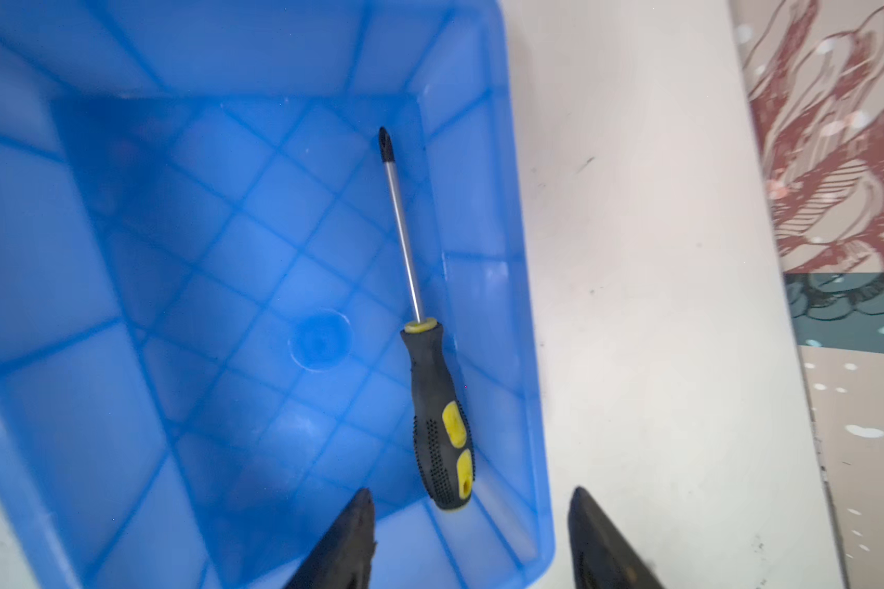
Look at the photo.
For the TCP to aim directly at the blue bin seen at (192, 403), the required in-plane correction is 101 mm to the left and 0 mm up.
The gap from the gripper tips to the screwdriver is around 51 mm.
Along the gripper's pointing direction, the blue bin lies ahead of the fingertips by 36 mm.
